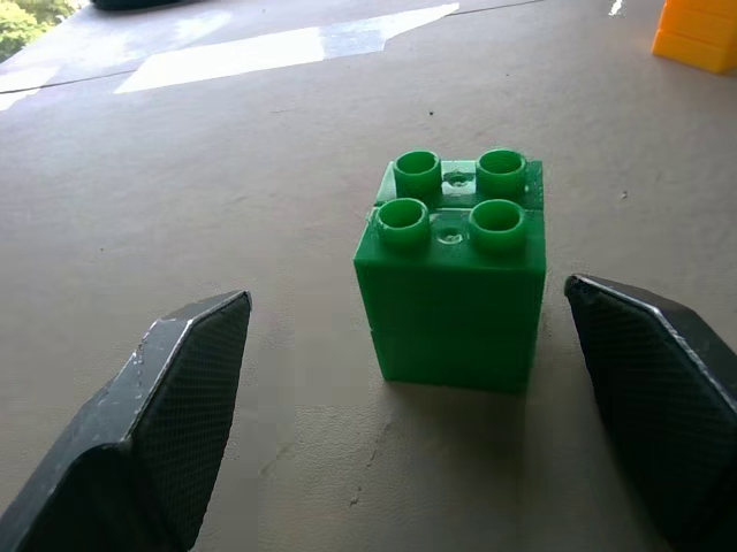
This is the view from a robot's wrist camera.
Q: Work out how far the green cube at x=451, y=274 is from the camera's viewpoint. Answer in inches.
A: 2.9 inches
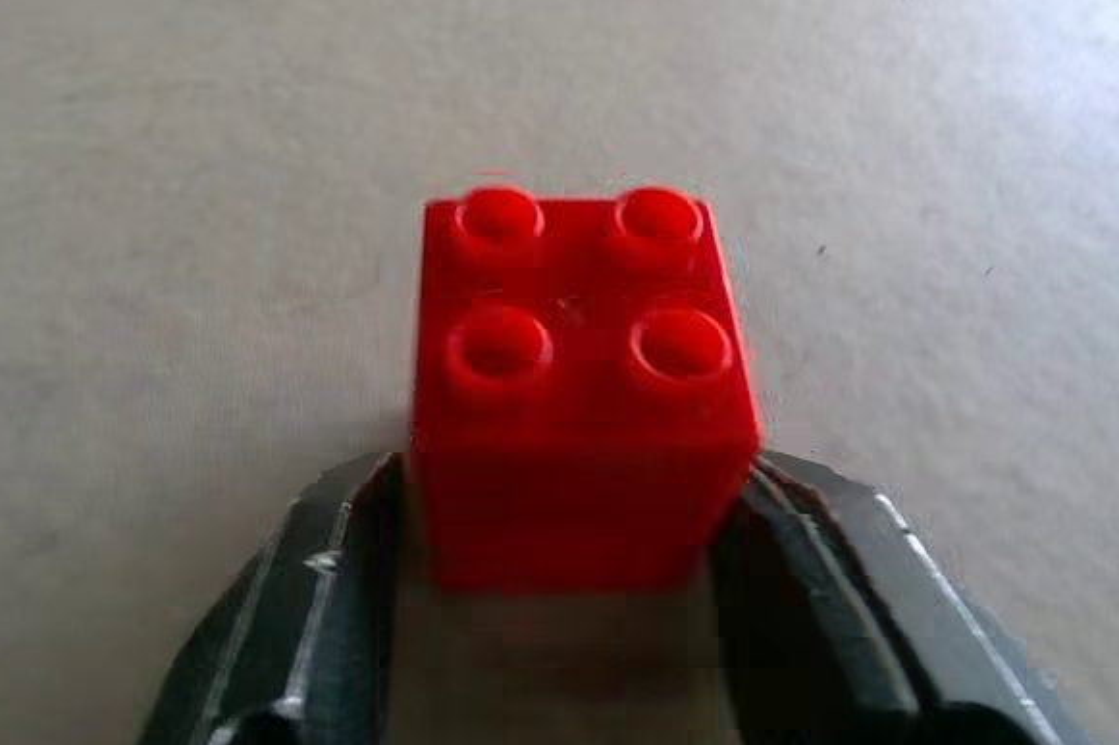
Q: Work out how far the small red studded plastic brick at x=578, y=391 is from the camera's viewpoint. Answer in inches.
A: 2.9 inches
